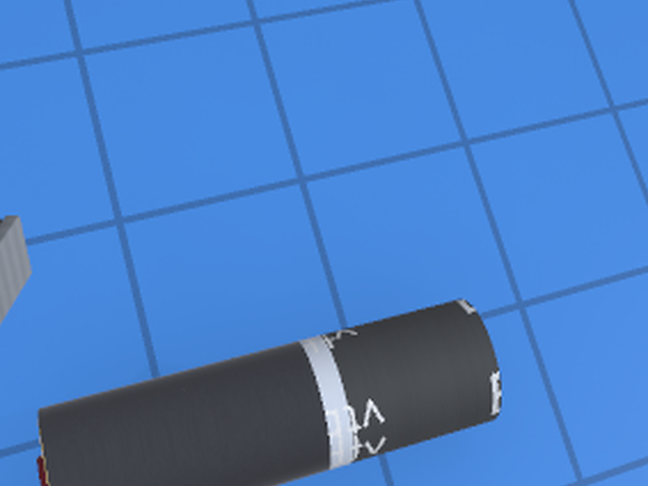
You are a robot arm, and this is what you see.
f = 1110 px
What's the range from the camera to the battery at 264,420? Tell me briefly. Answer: The z-distance from the camera to the battery at 264,420 is 17.3 centimetres.
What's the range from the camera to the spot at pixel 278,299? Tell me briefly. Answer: The z-distance from the camera to the spot at pixel 278,299 is 19.9 centimetres.
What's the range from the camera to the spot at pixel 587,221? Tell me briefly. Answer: The z-distance from the camera to the spot at pixel 587,221 is 21.2 centimetres.
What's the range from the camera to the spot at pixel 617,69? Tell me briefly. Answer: The z-distance from the camera to the spot at pixel 617,69 is 22.3 centimetres.
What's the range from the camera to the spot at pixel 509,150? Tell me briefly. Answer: The z-distance from the camera to the spot at pixel 509,150 is 21.4 centimetres.
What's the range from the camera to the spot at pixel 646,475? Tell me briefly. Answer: The z-distance from the camera to the spot at pixel 646,475 is 20.0 centimetres.
